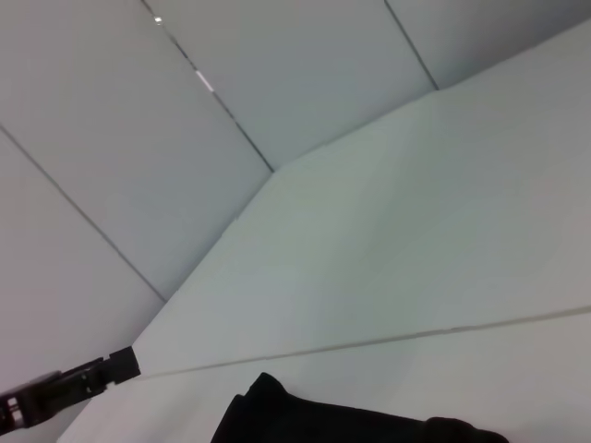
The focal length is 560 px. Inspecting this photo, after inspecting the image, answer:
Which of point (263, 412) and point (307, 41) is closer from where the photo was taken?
point (263, 412)

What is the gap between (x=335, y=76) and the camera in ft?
3.280

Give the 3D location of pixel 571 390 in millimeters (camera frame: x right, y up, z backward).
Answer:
(157, -97, -328)

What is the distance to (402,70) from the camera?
949 millimetres

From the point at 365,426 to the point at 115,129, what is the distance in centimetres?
72.7

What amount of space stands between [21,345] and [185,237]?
320mm

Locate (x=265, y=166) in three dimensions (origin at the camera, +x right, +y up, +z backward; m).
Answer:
(-0.074, 0.121, -1.176)

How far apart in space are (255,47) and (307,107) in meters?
0.144

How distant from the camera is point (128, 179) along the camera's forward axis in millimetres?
959

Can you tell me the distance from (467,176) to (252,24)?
21.25 inches

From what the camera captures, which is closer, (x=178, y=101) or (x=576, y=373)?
(x=576, y=373)

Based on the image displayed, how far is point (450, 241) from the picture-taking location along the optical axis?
0.542 m

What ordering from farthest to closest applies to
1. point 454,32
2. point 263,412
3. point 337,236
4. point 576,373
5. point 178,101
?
1. point 178,101
2. point 454,32
3. point 337,236
4. point 263,412
5. point 576,373

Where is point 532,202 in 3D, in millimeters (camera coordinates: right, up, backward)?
(209, 19, -509)

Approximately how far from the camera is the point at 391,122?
0.961 m

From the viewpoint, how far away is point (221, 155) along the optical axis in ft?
3.620

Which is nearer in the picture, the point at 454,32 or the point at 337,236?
the point at 337,236

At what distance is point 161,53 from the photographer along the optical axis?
3.412 feet

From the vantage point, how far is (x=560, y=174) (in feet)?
1.695

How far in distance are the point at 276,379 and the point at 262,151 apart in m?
0.717

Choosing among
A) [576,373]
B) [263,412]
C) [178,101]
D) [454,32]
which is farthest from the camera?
[178,101]

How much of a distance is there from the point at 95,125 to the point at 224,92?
0.895 ft

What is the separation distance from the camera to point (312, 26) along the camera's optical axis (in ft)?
3.129
